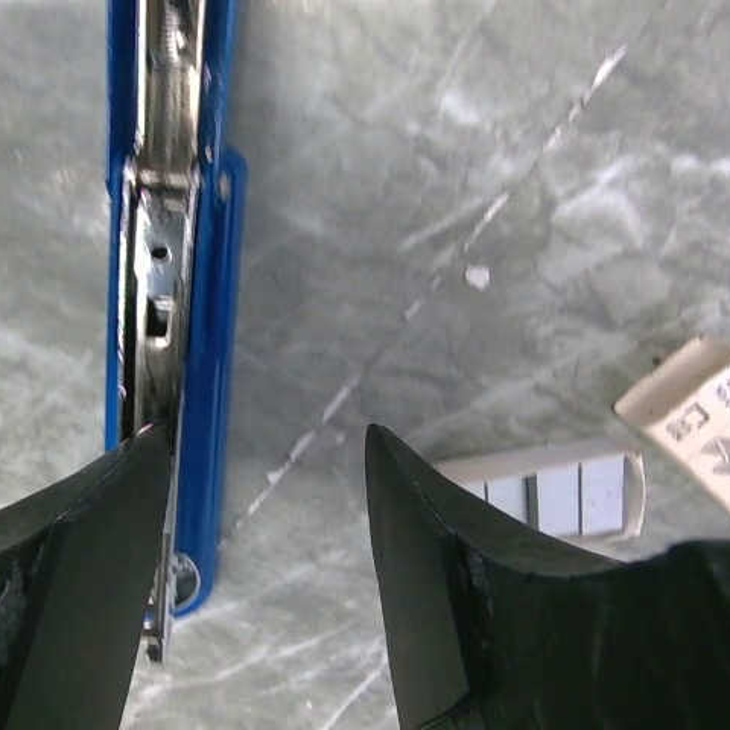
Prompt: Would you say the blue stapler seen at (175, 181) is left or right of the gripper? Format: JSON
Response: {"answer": "left"}

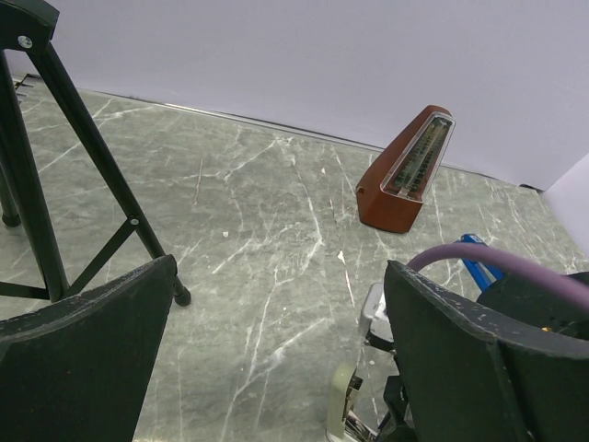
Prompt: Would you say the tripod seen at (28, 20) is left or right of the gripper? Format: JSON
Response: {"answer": "left"}

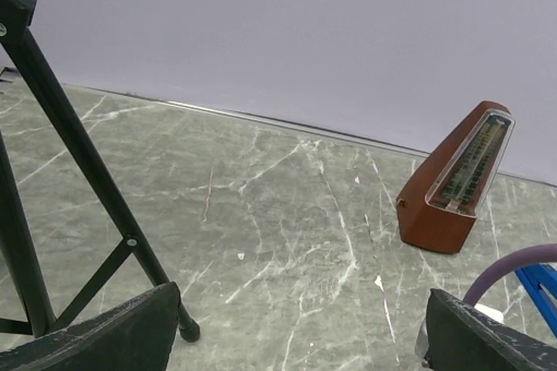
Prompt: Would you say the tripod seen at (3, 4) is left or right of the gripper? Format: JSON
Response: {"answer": "left"}

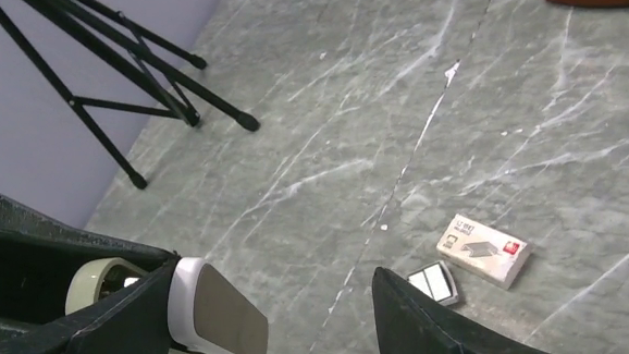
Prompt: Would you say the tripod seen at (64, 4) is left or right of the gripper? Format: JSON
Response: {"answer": "left"}

